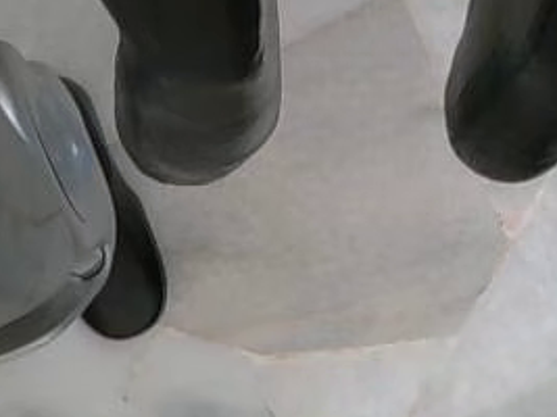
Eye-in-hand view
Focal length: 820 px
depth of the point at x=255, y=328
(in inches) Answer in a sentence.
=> The point at x=255, y=328 lies at roughly 23.9 in from the camera.
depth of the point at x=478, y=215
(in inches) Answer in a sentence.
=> The point at x=478, y=215 lies at roughly 24.9 in from the camera.
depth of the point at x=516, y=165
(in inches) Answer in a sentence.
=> The point at x=516, y=165 lies at roughly 3.8 in from the camera.
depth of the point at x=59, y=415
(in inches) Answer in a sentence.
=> The point at x=59, y=415 lies at roughly 23.2 in from the camera.
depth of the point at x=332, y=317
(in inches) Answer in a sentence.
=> The point at x=332, y=317 lies at roughly 24.2 in from the camera.
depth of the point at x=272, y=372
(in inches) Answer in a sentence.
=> The point at x=272, y=372 lies at roughly 24.0 in from the camera.
